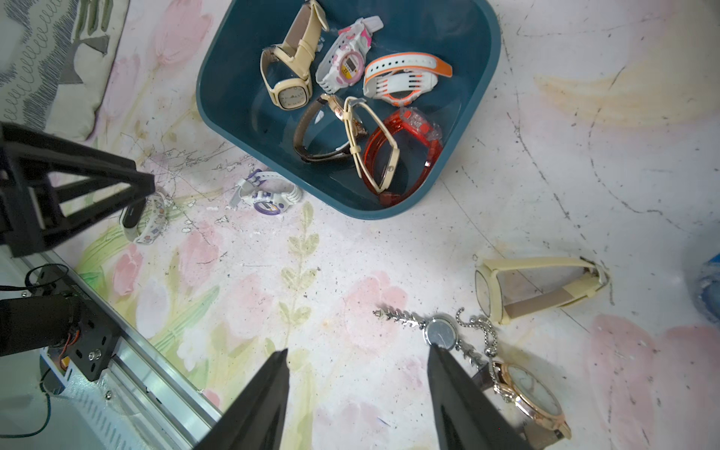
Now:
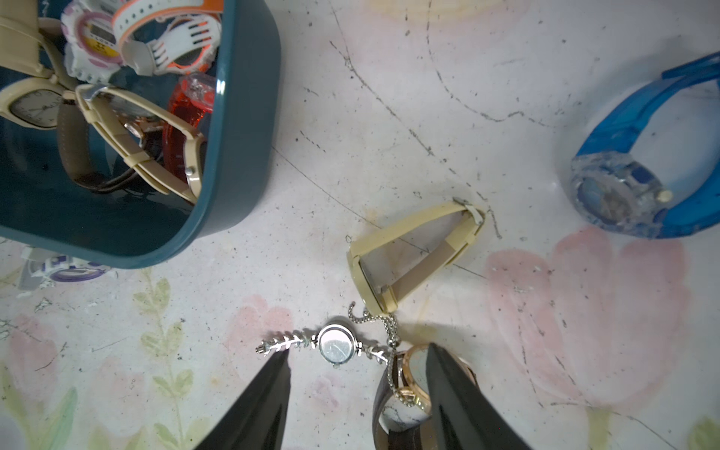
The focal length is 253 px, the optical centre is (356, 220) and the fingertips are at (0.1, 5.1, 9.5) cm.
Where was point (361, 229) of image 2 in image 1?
[488, 253]
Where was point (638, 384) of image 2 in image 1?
out of view
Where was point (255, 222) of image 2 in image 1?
[402, 218]
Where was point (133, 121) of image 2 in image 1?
[353, 123]
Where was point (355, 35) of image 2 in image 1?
[529, 113]
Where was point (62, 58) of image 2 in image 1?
[315, 70]
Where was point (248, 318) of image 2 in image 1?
[370, 287]
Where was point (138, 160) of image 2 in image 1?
[357, 150]
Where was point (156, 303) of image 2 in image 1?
[303, 249]
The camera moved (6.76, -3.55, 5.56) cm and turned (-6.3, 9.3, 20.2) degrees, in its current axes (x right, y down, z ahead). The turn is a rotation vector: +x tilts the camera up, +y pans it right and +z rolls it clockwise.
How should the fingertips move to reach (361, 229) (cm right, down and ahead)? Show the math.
Match in image 1: (488, 253)
Lens distortion: small
With the camera's turn undone = (488, 253) rotated by (6.3, -9.3, -20.2) degrees = (439, 187)
Disparity in x = 439 - 361 = 78 px
Pixels from centre = 439 - 356 = 83 px
Depth = (focal length * move right - pixels from centre * move ahead) / disparity = (253 * 6.76 - 83 * 5.56) / 78 = (1710.28 - 461.48) / 78 = 1248.8 / 78 = 16.0 cm
Right of the camera = (x - centre x) * depth / focal length = (361 - 356) * 16.0 / 253 = 0.3 cm
Down from the camera = (y - centre y) * depth / focal length = (229 - 220) * 16.0 / 253 = 0.6 cm
From the fingertips = (right, down, depth) - fingertips = (0.3, 0.6, 16.0) - (0.1, 5.1, 9.5) = (0.2, -4.5, 6.5) cm
Between the fingers? no
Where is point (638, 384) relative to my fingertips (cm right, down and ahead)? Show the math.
Match in image 1: out of view, so can't triangulate
Estimated depth ~ 14.1 cm
Right of the camera ~ 15.8 cm
Down from the camera ~ 8.5 cm
From the fingertips = (right, down, depth) - fingertips = (15.8, 8.5, 14.1) - (0.1, 5.1, 9.5) = (15.7, 3.4, 4.6) cm
Between the fingers? no
